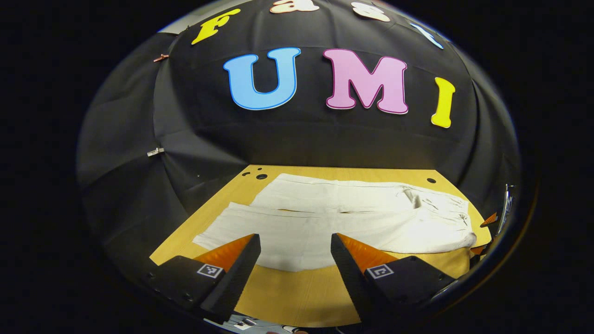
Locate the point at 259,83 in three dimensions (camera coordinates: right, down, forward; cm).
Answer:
(-14.8, -38.6, 47.7)

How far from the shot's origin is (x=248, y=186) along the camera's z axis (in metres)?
0.62

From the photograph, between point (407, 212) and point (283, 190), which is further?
point (283, 190)

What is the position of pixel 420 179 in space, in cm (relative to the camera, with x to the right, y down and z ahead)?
(58.6, 5.3, 52.6)

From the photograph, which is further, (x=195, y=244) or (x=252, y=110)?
(x=252, y=110)

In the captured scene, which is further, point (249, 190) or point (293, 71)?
point (249, 190)

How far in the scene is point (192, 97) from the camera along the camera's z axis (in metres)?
0.54

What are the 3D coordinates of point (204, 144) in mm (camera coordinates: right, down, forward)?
(-530, -166, 726)

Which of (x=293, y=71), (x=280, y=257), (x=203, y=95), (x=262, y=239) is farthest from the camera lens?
(x=203, y=95)

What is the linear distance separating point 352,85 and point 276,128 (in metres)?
0.37

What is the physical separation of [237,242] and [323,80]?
22.67 inches

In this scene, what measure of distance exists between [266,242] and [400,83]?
29.22 inches

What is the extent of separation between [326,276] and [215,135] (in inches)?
32.12

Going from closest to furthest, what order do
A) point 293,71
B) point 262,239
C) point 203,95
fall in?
point 262,239 < point 293,71 < point 203,95

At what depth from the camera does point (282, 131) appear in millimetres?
621

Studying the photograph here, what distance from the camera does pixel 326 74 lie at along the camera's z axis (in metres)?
0.43

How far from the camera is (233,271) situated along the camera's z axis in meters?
0.07

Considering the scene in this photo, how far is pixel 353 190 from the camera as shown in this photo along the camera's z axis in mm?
517

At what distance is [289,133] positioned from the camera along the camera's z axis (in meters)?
0.62

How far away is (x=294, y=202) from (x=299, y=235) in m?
0.17

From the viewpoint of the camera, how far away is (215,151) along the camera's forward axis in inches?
29.64

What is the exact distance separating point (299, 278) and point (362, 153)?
595 millimetres

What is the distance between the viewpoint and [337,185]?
56.4 centimetres
